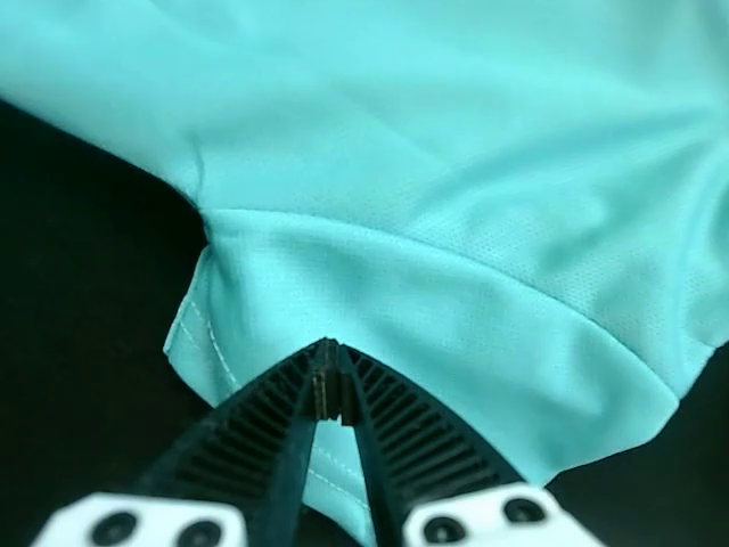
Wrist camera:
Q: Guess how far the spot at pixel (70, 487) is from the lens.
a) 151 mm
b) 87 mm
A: a) 151 mm
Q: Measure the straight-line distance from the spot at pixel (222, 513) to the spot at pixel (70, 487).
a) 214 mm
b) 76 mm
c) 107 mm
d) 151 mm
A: c) 107 mm
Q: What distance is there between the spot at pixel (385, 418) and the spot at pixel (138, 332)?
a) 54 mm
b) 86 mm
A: b) 86 mm
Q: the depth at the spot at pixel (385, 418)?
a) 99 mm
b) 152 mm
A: a) 99 mm
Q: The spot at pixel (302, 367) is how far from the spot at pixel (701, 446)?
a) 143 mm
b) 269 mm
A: a) 143 mm
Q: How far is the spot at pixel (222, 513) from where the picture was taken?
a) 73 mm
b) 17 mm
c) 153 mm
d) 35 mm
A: a) 73 mm
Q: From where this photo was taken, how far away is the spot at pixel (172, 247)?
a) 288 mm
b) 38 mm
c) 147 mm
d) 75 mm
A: c) 147 mm
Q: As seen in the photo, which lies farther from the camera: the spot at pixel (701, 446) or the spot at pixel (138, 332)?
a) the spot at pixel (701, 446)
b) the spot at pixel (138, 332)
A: a) the spot at pixel (701, 446)
